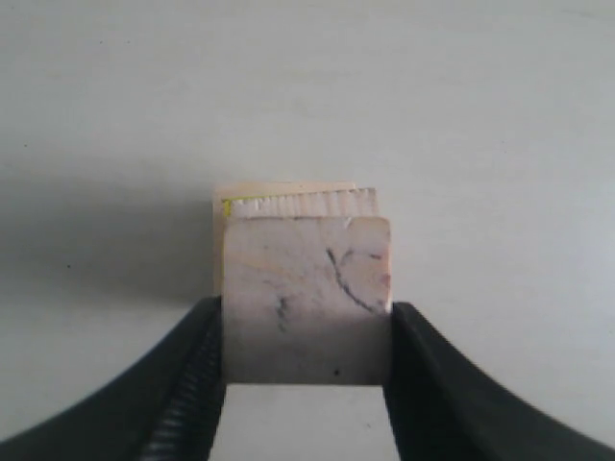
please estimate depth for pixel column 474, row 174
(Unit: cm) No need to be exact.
Roughly 36 centimeters from the viewpoint.
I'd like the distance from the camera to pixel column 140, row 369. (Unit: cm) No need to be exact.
Around 8 centimeters.
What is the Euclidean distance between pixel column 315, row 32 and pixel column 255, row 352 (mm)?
Somewhere around 305 millimeters.
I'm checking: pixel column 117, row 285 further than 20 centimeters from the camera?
yes
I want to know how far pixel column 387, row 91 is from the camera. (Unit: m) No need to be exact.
Around 0.36 meters.
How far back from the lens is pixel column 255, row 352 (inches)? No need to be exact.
It's about 4 inches away.
